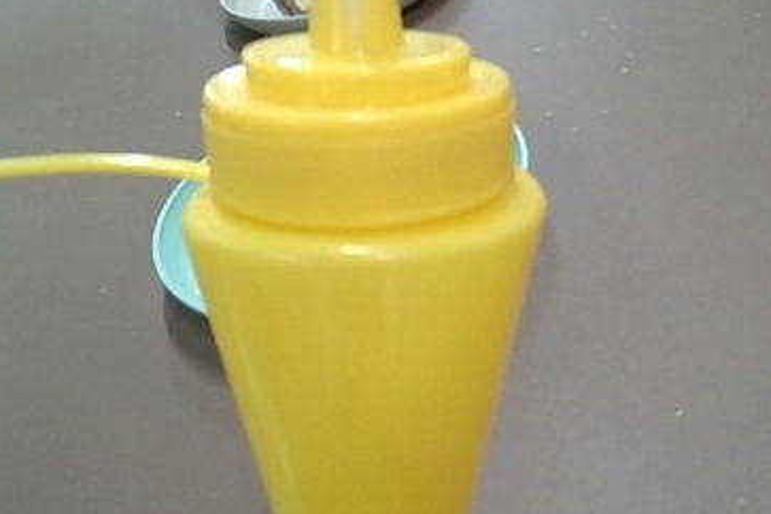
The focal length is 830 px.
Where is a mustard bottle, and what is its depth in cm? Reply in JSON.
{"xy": [362, 228], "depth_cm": 7.8}
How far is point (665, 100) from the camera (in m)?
0.475
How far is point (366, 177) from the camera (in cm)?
7.8
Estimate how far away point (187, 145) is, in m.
0.548
